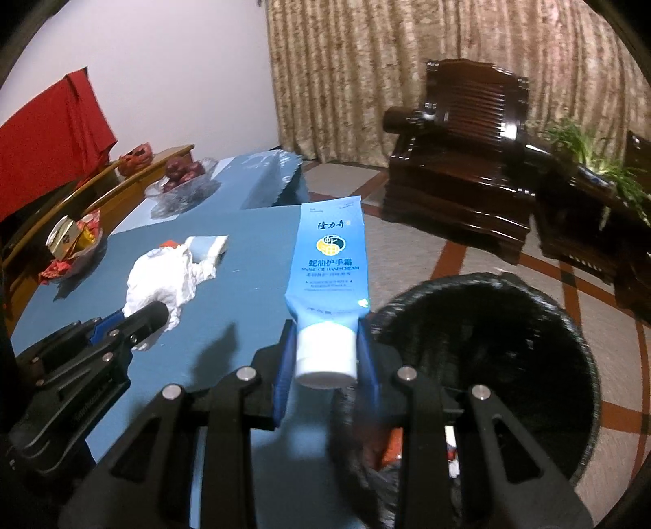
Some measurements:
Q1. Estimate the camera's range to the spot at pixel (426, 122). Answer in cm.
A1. 132.7 cm.

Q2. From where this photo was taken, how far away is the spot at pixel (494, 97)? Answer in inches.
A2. 39.8 in.

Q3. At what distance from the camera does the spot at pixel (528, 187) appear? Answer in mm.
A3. 807 mm.

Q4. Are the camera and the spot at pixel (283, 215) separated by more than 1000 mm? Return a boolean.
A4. False

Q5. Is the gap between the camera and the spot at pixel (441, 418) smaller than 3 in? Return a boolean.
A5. True

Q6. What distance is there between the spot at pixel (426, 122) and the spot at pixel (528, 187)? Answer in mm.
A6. 823 mm.

